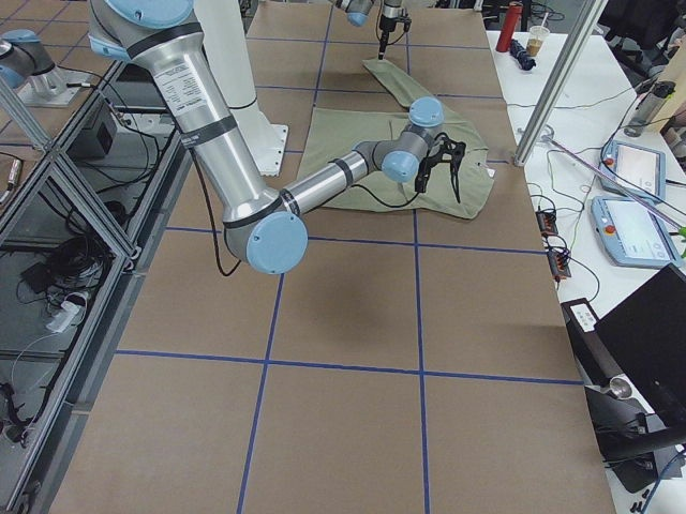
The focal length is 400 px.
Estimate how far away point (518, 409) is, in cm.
95.2
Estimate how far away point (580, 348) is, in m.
1.100
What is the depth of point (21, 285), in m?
1.963
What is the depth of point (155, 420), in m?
0.938
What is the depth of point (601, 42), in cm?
213.9
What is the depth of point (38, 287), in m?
1.948
